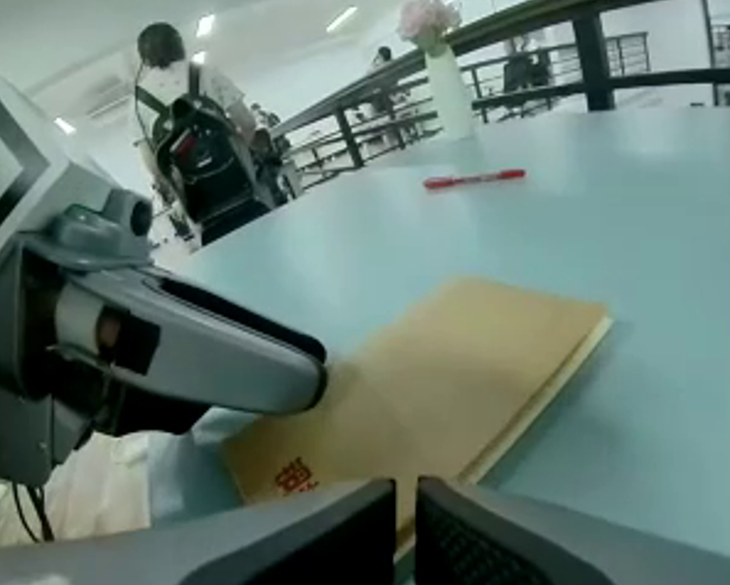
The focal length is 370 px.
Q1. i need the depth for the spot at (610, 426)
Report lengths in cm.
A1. 11.6 cm

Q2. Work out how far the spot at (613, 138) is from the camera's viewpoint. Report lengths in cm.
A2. 41.2 cm

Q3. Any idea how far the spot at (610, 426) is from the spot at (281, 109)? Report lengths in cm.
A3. 629.1 cm

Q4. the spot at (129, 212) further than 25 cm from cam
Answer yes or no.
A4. no

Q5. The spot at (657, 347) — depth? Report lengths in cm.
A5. 13.3 cm

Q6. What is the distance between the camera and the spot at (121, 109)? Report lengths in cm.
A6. 528.7 cm

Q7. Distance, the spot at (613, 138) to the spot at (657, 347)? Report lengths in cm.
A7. 41.5 cm

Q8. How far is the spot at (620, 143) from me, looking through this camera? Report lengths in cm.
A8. 38.6 cm

